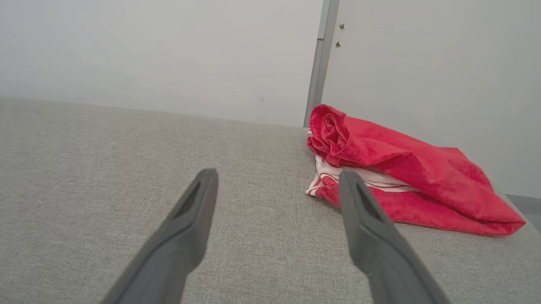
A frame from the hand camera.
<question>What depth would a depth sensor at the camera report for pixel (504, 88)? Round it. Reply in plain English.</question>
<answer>Around 70 cm.</answer>
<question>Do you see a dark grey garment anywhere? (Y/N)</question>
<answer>N</answer>
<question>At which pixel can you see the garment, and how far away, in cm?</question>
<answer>(411, 175), 31 cm</answer>
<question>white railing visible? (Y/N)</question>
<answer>N</answer>
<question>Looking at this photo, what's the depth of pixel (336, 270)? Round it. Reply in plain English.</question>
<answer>Looks like 24 cm.</answer>
